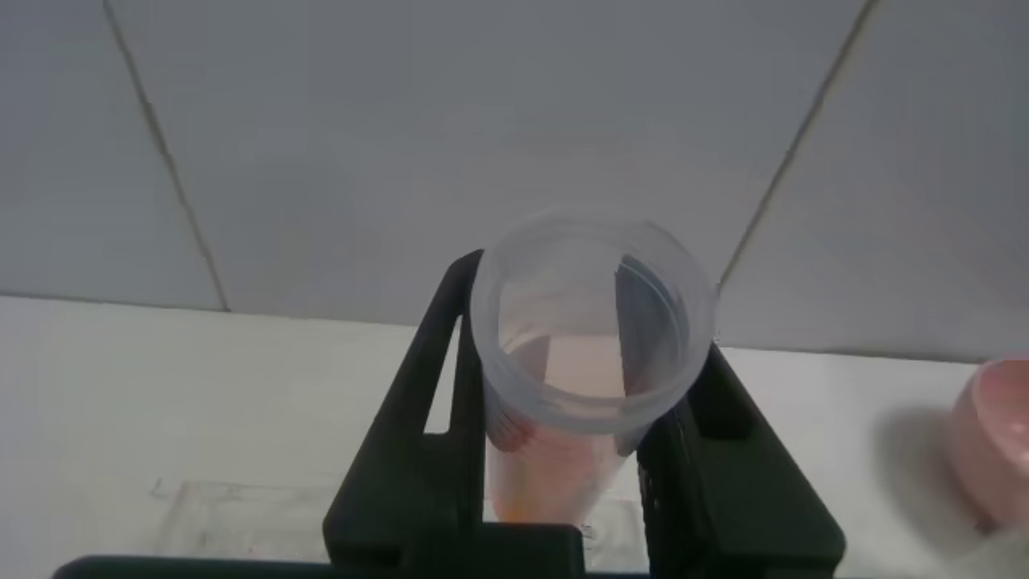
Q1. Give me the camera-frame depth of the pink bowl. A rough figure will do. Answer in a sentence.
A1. The estimated depth of the pink bowl from the camera is 34 cm.

